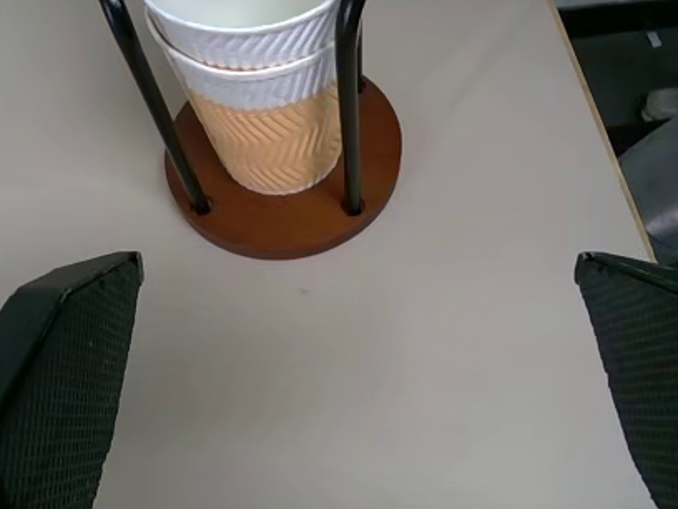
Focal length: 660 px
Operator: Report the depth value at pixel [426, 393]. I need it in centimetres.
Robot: Its depth is about 25.2 centimetres.
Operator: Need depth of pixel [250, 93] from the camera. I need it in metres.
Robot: It's roughly 0.203 metres from the lens.
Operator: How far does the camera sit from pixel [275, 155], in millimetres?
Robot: It's roughly 242 millimetres from the lens.
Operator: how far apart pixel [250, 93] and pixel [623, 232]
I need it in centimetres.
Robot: About 16.9 centimetres.
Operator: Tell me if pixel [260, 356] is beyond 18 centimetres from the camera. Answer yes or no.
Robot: yes
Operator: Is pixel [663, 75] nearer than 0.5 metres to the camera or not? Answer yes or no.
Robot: no
